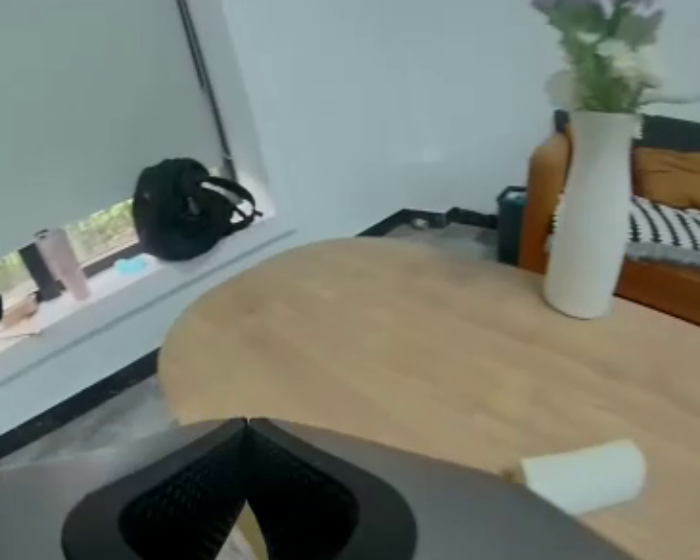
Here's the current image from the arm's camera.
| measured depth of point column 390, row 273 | 51 centimeters. |
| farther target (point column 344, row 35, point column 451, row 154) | Point column 451, row 154. |
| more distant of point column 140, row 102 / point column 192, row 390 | Point column 140, row 102. |
